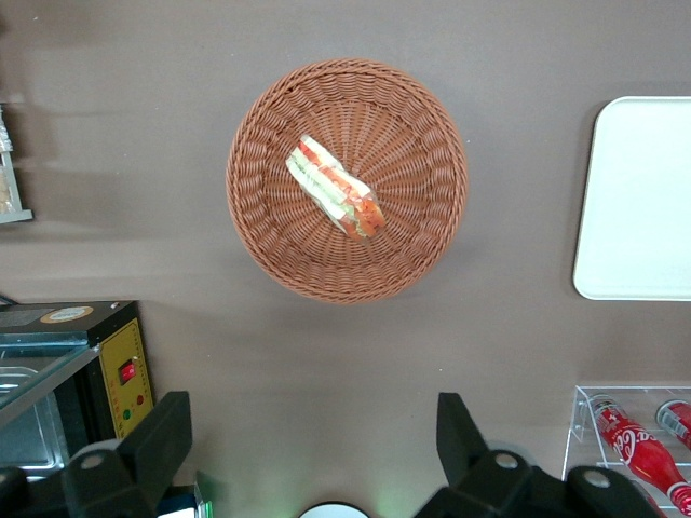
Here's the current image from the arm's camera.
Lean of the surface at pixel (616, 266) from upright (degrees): 89°
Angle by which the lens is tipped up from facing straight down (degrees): 14°
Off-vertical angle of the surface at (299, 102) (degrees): 34°
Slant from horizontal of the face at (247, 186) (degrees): 64°
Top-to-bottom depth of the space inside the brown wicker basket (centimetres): 4.9 cm
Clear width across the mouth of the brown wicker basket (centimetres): 27.5 cm
